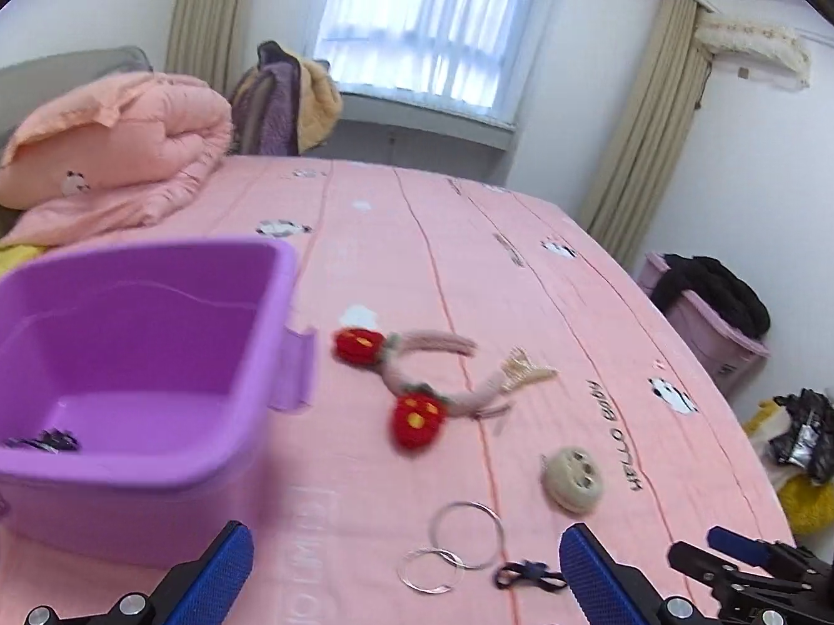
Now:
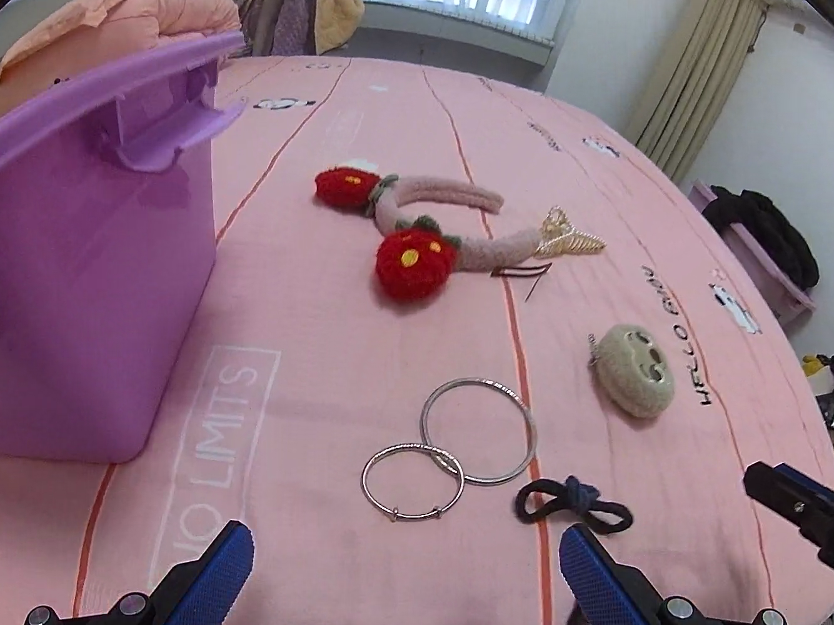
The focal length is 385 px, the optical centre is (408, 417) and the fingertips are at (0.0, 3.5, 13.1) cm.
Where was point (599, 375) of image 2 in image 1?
[547, 487]
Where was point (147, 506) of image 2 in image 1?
[266, 599]
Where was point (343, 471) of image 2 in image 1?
[387, 568]
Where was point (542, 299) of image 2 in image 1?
[507, 432]
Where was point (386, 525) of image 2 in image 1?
[417, 598]
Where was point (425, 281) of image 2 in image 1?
[426, 437]
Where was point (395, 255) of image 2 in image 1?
[404, 418]
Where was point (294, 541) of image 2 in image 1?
[364, 612]
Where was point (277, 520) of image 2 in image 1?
[351, 600]
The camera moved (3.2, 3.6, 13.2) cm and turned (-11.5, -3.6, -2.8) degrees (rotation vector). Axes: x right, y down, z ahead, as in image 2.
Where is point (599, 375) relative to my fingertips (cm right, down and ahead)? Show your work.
Same point in image 1: (547, 487)
Lens distortion: too large to triangulate
Depth ≈ 25.8 cm
Right of the camera ≈ 14.2 cm
Down from the camera ≈ -3.1 cm
From the fingertips = (right, down, depth) − fingertips = (14.2, -3.1, 25.8) − (0.0, 3.5, 13.1) = (14.2, -6.6, 12.7) cm
Between the fingers? no
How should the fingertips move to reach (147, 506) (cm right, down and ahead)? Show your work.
Same point in image 1: (266, 599)
Lens distortion: too large to triangulate
Depth ≈ 16.3 cm
Right of the camera ≈ -13.6 cm
Down from the camera ≈ 4.6 cm
From the fingertips = (right, down, depth) − fingertips = (-13.6, 4.6, 16.3) − (0.0, 3.5, 13.1) = (-13.6, 1.1, 3.2) cm
Between the fingers? no
